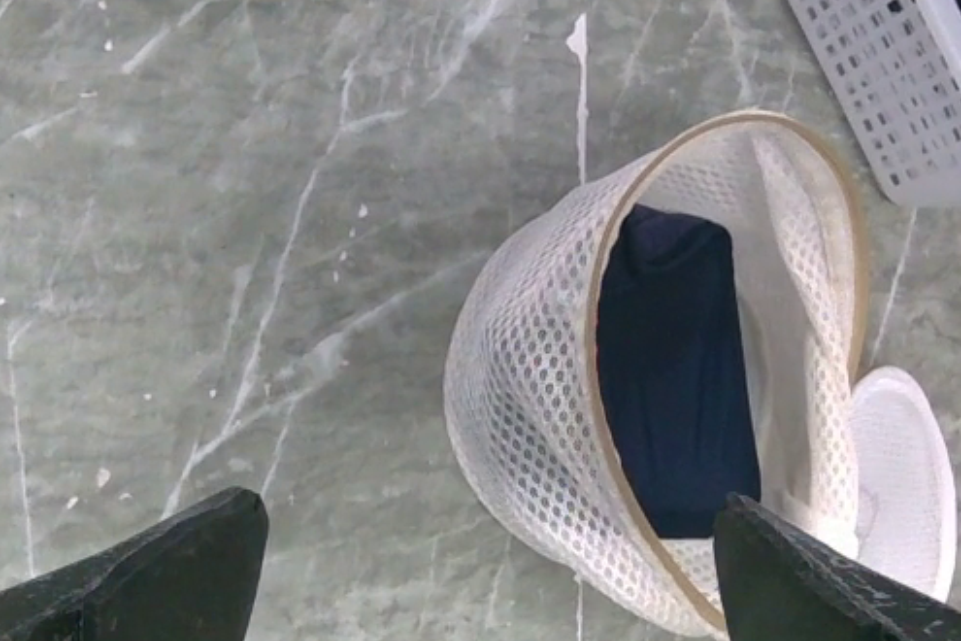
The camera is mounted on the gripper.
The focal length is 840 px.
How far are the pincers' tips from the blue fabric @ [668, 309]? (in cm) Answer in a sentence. The gap from the gripper tips to the blue fabric is around 21.3 cm.
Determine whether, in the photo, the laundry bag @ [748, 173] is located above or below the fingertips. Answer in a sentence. In the photo, the laundry bag @ [748, 173] is above the fingertips.
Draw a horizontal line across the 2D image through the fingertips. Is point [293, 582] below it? Yes.
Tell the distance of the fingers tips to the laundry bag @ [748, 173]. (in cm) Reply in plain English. Straight-line range from the fingertips to the laundry bag @ [748, 173]: 19.0 cm.
